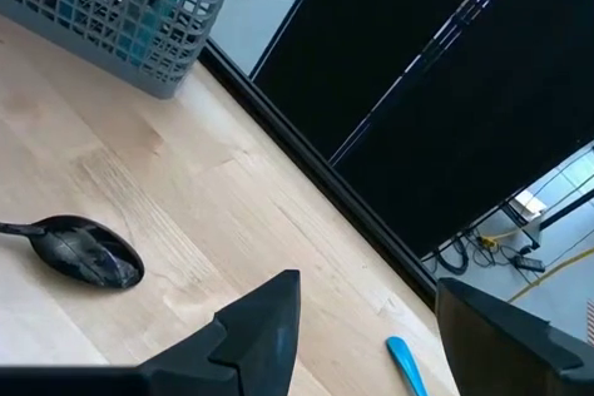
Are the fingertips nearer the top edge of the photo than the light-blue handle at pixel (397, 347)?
yes
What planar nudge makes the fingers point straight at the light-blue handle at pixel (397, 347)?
0.043 metres right; 0.175 metres down
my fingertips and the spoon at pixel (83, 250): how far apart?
roughly 0.204 metres
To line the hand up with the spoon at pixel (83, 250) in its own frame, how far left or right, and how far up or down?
0.159 metres left; 0.048 metres down
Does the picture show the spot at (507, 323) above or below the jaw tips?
below
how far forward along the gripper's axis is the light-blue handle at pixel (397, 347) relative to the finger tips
roughly 0.191 metres
